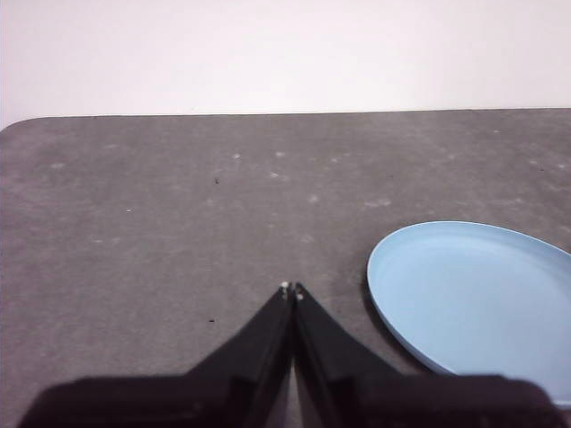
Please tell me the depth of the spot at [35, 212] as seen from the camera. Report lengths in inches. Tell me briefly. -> 17.8 inches, roughly.
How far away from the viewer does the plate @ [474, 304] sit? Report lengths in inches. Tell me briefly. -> The plate @ [474, 304] sits about 13.4 inches away.
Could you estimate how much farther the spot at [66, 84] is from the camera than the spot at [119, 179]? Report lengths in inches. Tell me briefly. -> Close to 7.2 inches.
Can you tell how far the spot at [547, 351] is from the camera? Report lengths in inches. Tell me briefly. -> Approximately 11.7 inches.
